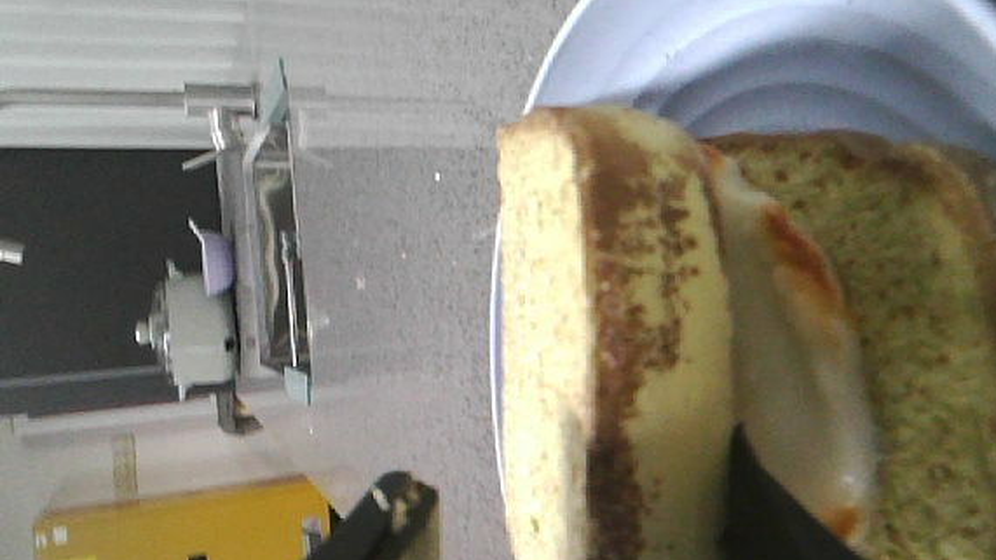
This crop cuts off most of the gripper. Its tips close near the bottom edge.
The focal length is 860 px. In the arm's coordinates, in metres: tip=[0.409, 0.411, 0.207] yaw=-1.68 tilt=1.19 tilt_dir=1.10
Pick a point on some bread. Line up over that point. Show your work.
Bread: at (618, 321)
Where the gripper would land: (817, 498)
Gap right in the picture: about 0.015 m, after correcting for the viewing angle (in raw pixels, the point is left of the landing spot)
Gap up in the picture: about 0.029 m
Picture right, in the arm's axes = (cos(yaw), sin(yaw)) = (cos(-1.68), sin(-1.68)) = (-0.109, -0.994)
Picture up, in the arm's axes = (-sin(yaw), cos(yaw)) = (0.994, -0.109)
Move = gap right * picture right + gap up * picture up = 0.015 * (-0.109, -0.994) + 0.029 * (0.994, -0.109) = (0.027, -0.018) m
New position = tip + move = (0.409, 0.411) + (0.027, -0.018) = (0.436, 0.393) m
Distance to move = sqrt(0.027^2 + (-0.018)^2) = 0.032 m
Lined up before the move (within 0.02 m)? 0.032 >= 0.02, so no
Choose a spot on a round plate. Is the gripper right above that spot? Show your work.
Round plate: at (757, 16)
Where the gripper would land: (817, 498)
Gap right in the picture: about -0.047 m
Gap up in the picture: about 0.088 m
Picture right, in the arm's axes = (cos(yaw), sin(yaw)) = (cos(-1.68), sin(-1.68)) = (-0.109, -0.994)
Picture up, in the arm's axes = (-sin(yaw), cos(yaw)) = (0.994, -0.109)
Move = gap right * picture right + gap up * picture up = -0.047 * (-0.109, -0.994) + 0.088 * (0.994, -0.109) = (0.093, 0.037) m
New position = tip + move = (0.409, 0.411) + (0.093, 0.037) = (0.502, 0.448) m
Distance to move = sqrt(0.093^2 + 0.037^2) = 0.100 m
Lined up (within 0.02 m)? 0.100 >= 0.02, so no
